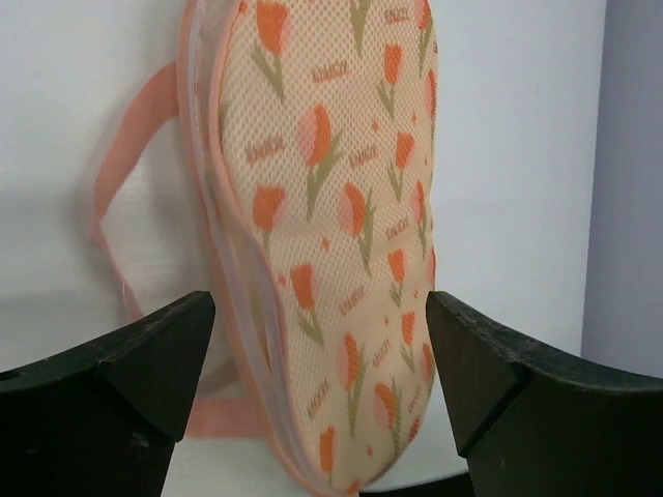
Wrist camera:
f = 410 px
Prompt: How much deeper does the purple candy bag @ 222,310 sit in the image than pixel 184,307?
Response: I'd need a view that shows the purple candy bag, and this one doesn't.

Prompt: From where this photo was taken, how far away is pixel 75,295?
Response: Pixel 75,295 has a depth from the camera of 18.2 cm.

